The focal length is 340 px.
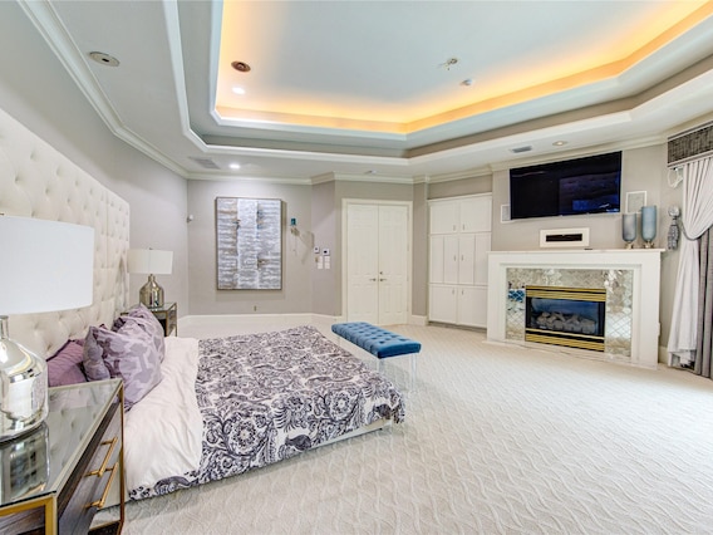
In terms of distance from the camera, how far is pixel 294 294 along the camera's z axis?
6059 millimetres

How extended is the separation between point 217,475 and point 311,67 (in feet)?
11.8

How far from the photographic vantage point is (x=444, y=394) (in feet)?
9.59

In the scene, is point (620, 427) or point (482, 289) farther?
point (482, 289)

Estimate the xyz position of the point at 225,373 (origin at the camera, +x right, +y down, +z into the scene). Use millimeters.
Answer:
(-894, 729, 2362)

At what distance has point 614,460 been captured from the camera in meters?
1.96

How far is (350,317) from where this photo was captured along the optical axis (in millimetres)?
5811

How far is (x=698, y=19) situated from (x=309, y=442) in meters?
4.26

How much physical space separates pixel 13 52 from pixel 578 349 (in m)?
5.65

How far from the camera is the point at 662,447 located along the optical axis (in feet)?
6.79

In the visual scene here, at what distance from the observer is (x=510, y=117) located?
3.97 metres

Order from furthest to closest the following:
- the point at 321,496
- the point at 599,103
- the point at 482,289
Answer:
the point at 482,289
the point at 599,103
the point at 321,496

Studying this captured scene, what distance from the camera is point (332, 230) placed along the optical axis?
5.80 metres

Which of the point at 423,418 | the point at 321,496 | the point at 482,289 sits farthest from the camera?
the point at 482,289

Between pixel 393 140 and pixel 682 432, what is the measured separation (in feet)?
14.0

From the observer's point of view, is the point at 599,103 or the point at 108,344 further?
the point at 599,103

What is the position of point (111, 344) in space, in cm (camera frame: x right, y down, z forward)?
(-127, 40, 182)

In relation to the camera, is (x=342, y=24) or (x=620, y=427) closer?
(x=620, y=427)

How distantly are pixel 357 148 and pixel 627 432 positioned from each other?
173 inches

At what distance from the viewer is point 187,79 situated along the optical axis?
321cm

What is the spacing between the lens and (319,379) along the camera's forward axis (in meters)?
2.23

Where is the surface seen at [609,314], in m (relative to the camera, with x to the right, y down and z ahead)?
(3.04, 0.56, 3.89)

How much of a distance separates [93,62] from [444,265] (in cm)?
489
